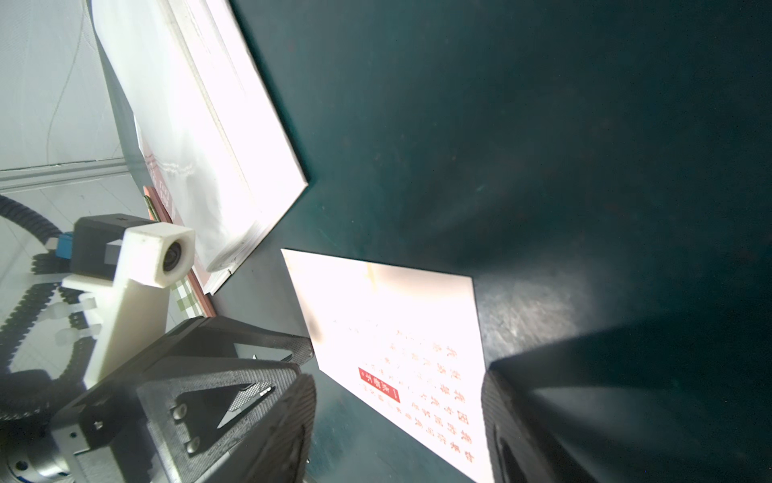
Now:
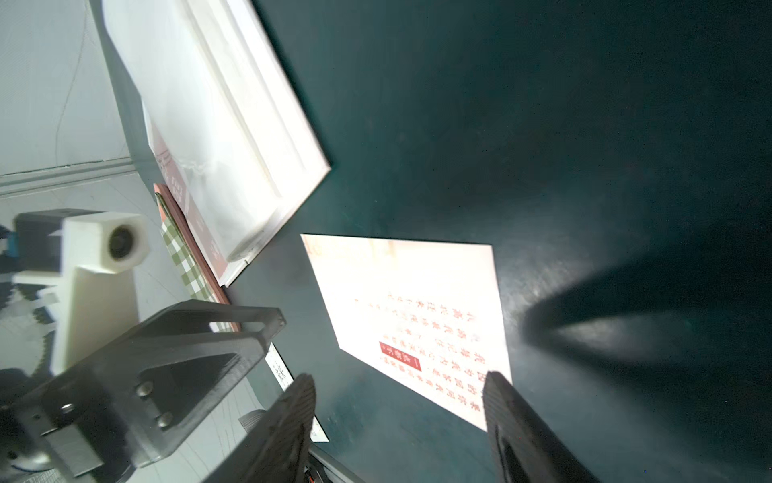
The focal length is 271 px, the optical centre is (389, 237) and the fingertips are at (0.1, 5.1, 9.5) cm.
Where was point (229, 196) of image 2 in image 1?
[212, 204]
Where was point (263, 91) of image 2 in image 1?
[242, 100]
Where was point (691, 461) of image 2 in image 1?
out of view
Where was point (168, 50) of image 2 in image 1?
[152, 55]
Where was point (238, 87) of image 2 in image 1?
[218, 95]
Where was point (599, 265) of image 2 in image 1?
[580, 310]
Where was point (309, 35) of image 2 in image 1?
[288, 44]
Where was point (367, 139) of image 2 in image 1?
[344, 156]
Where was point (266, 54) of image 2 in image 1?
[246, 62]
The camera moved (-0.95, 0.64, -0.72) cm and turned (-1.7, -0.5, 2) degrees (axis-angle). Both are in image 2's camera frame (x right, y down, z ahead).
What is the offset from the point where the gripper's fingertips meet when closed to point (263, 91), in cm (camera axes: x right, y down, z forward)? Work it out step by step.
In image 1: (242, 100)
Lens distortion: small
With the camera's turn undone = (242, 100) rotated by (1.7, 0.5, -2) degrees = (238, 96)
Parallax in x = 238 - 263 = -25 px
Pixels from centre = 238 - 389 = -151 px
Depth = (focal length × move right - pixels from centre × move ahead) / parallax = (271 × (-0.95) - (-151) × (-0.72)) / (-25) = (-257.45 - 108.72) / (-25) = -366.17 / (-25) = 14.6 cm
Right of the camera ≈ -6.8 cm
Down from the camera ≈ -7.4 cm
From the fingertips = (right, down, depth) - fingertips = (-6.8, -7.4, 14.6) - (0.1, 5.1, 9.5) = (-6.9, -12.5, 5.1) cm
Would the fingertips close on that exact spot? no
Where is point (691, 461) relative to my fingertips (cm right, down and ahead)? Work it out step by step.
In image 1: out of view, so can't triangulate
Depth by eye ≈ 8.2 cm
Right of the camera ≈ 9.1 cm
Down from the camera ≈ 6.3 cm
From the fingertips = (right, down, depth) - fingertips = (9.1, 6.3, 8.2) - (0.1, 5.1, 9.5) = (9.0, 1.2, -1.3) cm
Would the fingertips close on that exact spot? no
